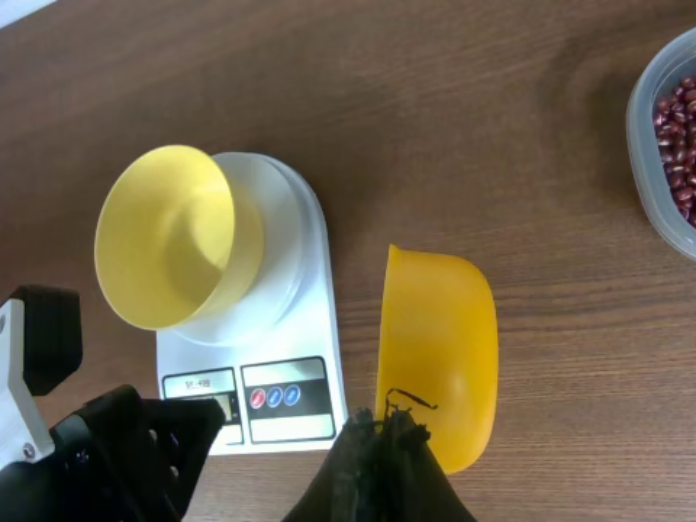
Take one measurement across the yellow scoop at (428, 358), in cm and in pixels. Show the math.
Real span ≈ 2.8 cm
Endpoints: (380, 356), (497, 363)
Apparent span = √((497 − 380)² + (363 − 356)²) = 117 px
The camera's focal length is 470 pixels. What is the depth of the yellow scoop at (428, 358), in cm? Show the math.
Depth = focal length × real span ÷ apparent span = 470 × 2.8 ÷ 117 = 11.2 cm
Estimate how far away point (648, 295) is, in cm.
27.1
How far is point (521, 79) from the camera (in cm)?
31.8
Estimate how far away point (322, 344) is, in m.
0.316
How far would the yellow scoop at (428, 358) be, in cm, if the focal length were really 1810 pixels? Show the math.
Depth = focal length × real span ÷ apparent span = 1810 × 2.8 ÷ 117 = 43.3 cm
